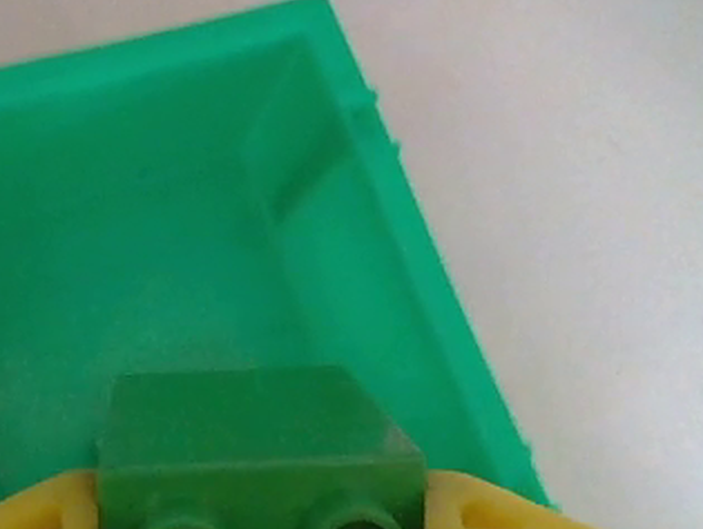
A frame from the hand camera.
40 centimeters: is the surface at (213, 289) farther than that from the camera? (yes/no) no
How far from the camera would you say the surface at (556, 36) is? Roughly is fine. approximately 32 centimeters
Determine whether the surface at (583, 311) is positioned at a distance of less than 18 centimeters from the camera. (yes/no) no
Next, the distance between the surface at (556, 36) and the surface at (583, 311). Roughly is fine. approximately 10 centimeters
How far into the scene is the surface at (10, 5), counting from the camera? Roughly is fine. approximately 26 centimeters
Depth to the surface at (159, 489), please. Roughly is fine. approximately 8 centimeters
